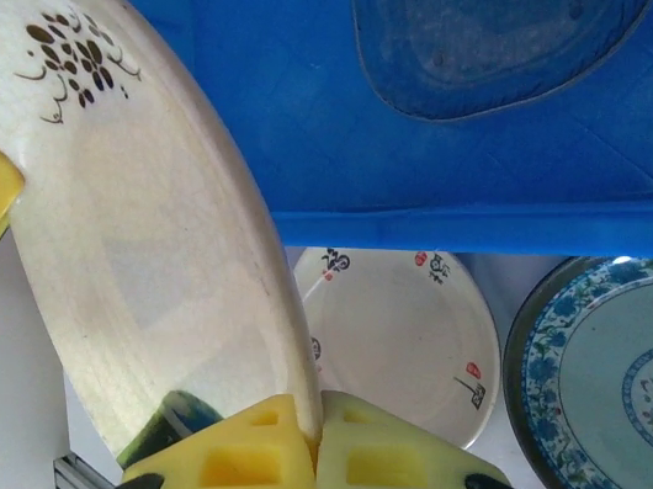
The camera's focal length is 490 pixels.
Give me the direct distance from point (x=282, y=173) to point (x=424, y=198).
[1] 0.075m
[2] 0.114m
[2] 0.114m
Tell me how far into the scene point (x=424, y=198) sits, measured from the camera.
[1] 0.275m
[2] 0.431m
[3] 0.175m
[1] 0.275m
Estimate the distance from the camera to point (x=577, y=222).
[1] 0.048m
[2] 0.083m
[3] 0.028m
[4] 0.142m
[4] 0.142m
Report the depth difference of point (x=380, y=325) with respect to point (x=644, y=474).
[1] 0.148m
[2] 0.051m
[3] 0.251m
[4] 0.087m
[4] 0.087m
What's the z-distance of point (x=290, y=1) from the camera?
[1] 0.324m
[2] 0.508m
[1] 0.324m
depth of point (x=282, y=173)
[1] 0.716m
[2] 0.345m
[3] 0.166m
[4] 0.080m
[2] 0.345m
